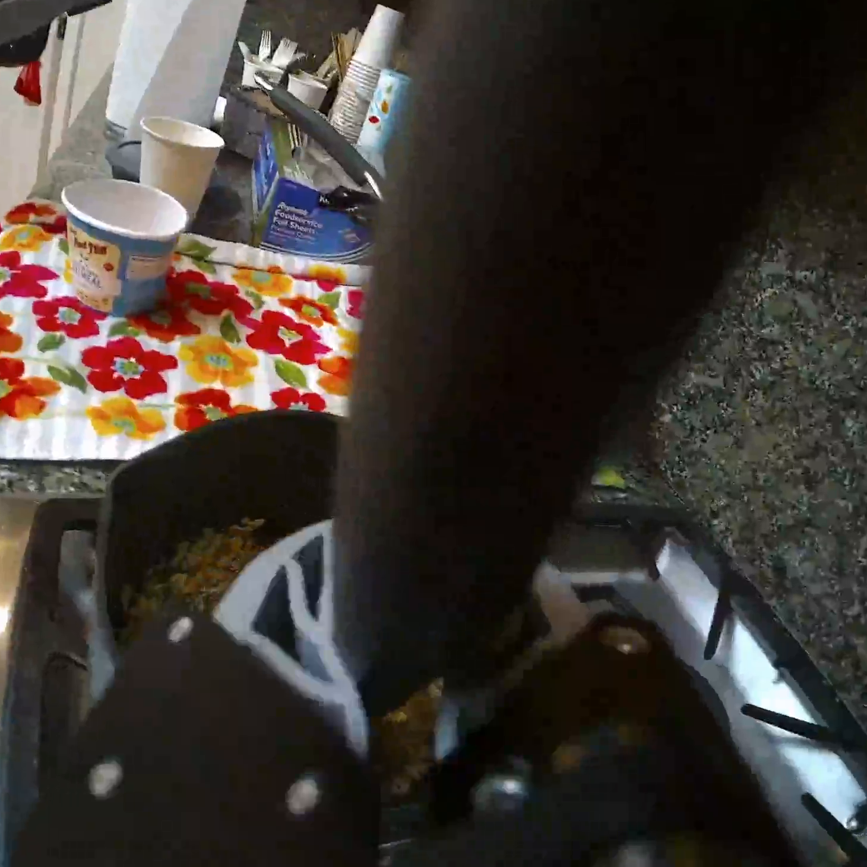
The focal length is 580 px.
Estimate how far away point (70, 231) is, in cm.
41.6
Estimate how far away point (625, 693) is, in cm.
6.7
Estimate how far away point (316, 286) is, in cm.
61.2
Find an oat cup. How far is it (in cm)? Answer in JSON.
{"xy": [122, 247], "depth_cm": 41.3}
